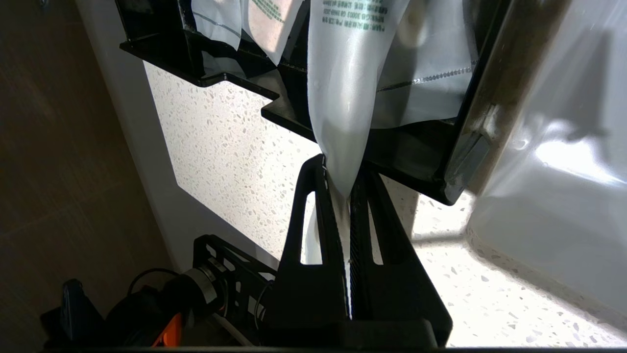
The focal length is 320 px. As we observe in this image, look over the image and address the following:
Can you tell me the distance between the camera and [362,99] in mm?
98

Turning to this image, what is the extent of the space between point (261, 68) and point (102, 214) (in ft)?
4.705

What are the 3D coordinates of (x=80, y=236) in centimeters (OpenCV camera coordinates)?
(-95.5, 24.1, 128.6)

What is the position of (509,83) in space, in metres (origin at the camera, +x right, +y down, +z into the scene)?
(0.079, -0.038, 0.126)

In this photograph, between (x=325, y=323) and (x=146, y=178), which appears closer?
(x=325, y=323)

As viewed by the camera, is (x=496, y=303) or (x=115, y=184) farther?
(x=115, y=184)

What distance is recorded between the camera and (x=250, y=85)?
0.172 meters

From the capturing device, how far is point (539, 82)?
0.394 ft

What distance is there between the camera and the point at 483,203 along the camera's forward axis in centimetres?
15.5

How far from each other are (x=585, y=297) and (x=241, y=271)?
46.5 centimetres

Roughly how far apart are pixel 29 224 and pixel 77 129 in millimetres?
389

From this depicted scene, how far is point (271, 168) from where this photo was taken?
254 millimetres

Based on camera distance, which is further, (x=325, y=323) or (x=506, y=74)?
(x=506, y=74)

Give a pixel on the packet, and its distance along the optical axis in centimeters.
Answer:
[343,107], 9.9 centimeters

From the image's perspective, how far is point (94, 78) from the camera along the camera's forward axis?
1078 millimetres

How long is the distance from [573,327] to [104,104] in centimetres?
136.0

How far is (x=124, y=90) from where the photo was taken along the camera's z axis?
108.5cm

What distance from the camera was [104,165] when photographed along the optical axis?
1232 mm
